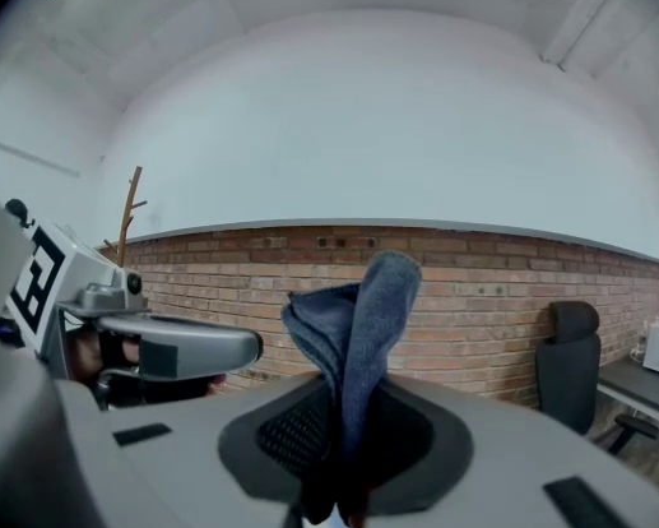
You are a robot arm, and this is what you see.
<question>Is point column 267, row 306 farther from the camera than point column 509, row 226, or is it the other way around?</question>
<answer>Farther: point column 267, row 306</answer>
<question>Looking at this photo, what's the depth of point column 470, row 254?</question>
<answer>Maybe 63.3 cm.</answer>
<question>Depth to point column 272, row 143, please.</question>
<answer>Somewhere near 69.6 cm.</answer>
